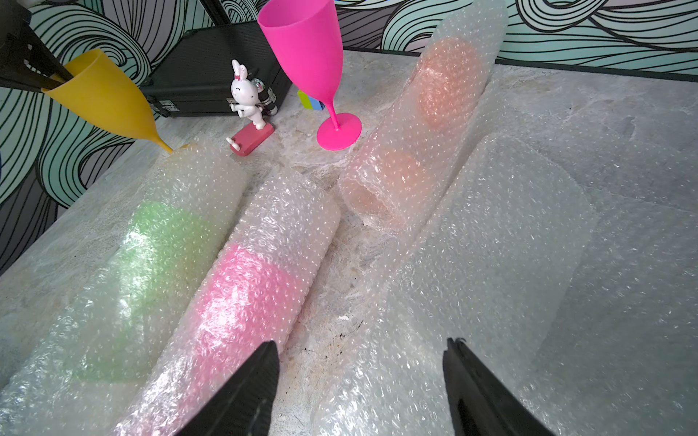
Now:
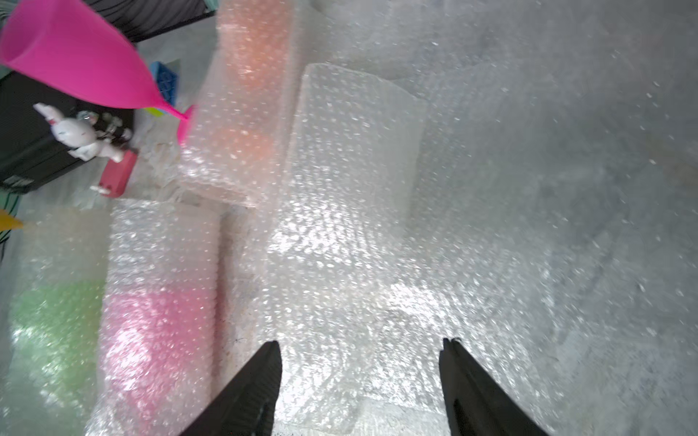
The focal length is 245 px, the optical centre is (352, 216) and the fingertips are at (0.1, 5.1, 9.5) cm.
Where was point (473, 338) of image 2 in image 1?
out of view
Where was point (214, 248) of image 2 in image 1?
[327, 248]
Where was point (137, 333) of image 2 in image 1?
[247, 297]
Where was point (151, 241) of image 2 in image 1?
[296, 217]
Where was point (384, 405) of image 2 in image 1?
out of view
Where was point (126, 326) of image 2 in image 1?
[242, 285]
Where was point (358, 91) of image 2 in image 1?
[544, 177]
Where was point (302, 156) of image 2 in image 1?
[466, 209]
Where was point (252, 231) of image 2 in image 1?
[362, 249]
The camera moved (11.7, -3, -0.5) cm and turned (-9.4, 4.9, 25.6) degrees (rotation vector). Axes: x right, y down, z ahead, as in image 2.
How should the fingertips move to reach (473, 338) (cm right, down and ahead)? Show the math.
Same point in image 1: out of view, so can't triangulate
Depth by eye ≈ 21.0 cm
Right of the camera ≈ 10.4 cm
Down from the camera ≈ 9.8 cm
Offset = (right, down, depth) − fingertips = (10.4, 9.8, 21.0) − (0.1, 5.1, 9.5) = (10.3, 4.7, 11.5) cm
Would closing now pinch that exact spot? no
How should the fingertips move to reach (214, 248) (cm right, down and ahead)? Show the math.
Same point in image 1: (327, 248)
Lens distortion: small
With the camera's turn undone = (327, 248) rotated by (9.4, -4.9, -25.6) degrees = (314, 221)
Parallax in x = 314 − 214 = 100 px
Pixels from centre = 314 − 352 = -38 px
Depth = (focal length × move right − pixels from centre × move ahead) ÷ parallax = (245 × 11.7 − (-38) × (-0.5)) ÷ 100 = (2866.5 − 19) ÷ 100 = 2847.5 ÷ 100 = 28.5 cm
Right of the camera ≈ -16.1 cm
Down from the camera ≈ 3.5 cm
Offset = (right, down, depth) − fingertips = (-16.1, 3.5, 28.5) − (0.1, 5.1, 9.5) = (-16.2, -1.6, 19.0) cm
Would closing now pinch that exact spot? no
